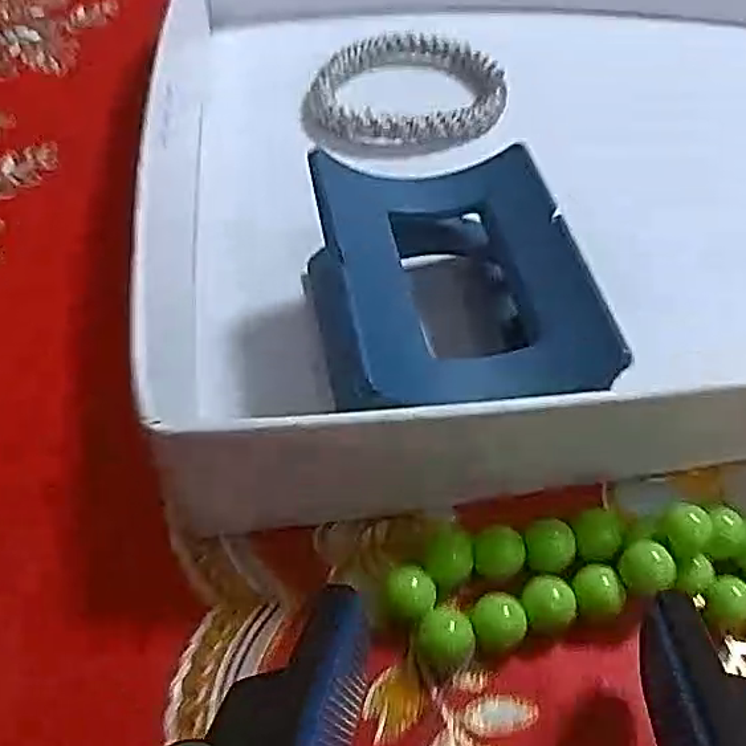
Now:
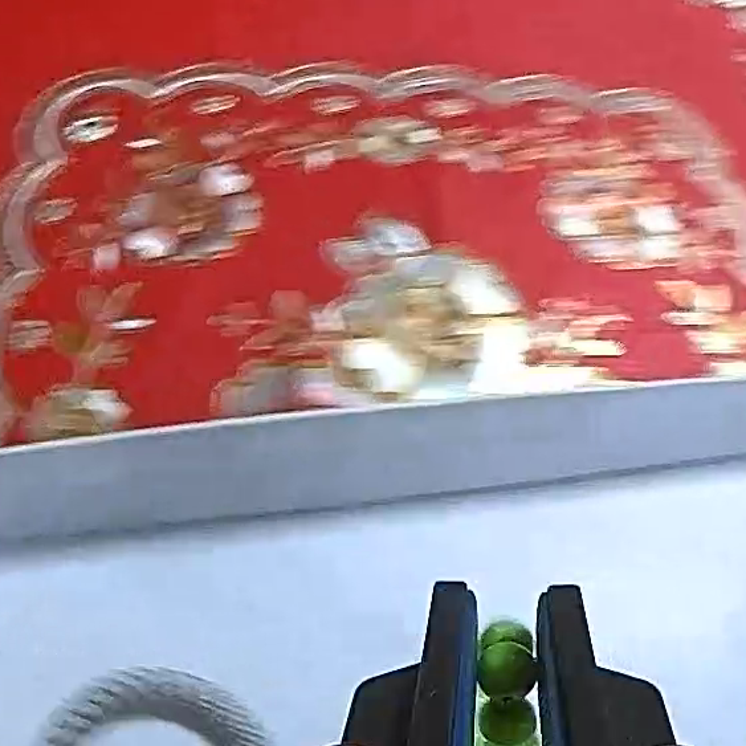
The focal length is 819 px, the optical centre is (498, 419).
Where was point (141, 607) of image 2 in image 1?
[390, 36]
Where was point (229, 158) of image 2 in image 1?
out of view
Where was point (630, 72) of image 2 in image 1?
out of view
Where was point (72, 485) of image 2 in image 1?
out of view
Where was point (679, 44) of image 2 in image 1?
out of view
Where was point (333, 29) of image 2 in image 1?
out of view
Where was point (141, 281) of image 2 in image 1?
out of view
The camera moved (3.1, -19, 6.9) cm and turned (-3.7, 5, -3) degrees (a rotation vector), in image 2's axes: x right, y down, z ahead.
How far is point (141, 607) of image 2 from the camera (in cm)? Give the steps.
Match in image 1: (390, 36)
Lens distortion: too large to triangulate
Estimated depth: about 17.2 cm
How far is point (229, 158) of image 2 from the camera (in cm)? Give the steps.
Match in image 1: out of view, so can't triangulate
Estimated depth: about 26.0 cm
